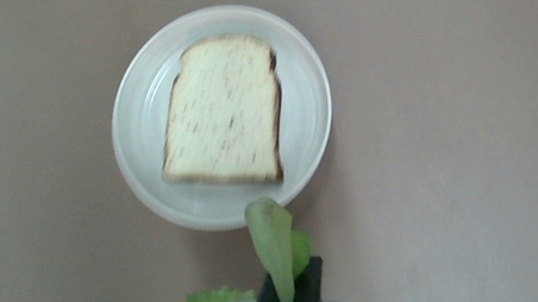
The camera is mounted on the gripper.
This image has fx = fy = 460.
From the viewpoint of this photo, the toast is 411 mm away.
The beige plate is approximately 198 mm in width.
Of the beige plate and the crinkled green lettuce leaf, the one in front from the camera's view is the crinkled green lettuce leaf.
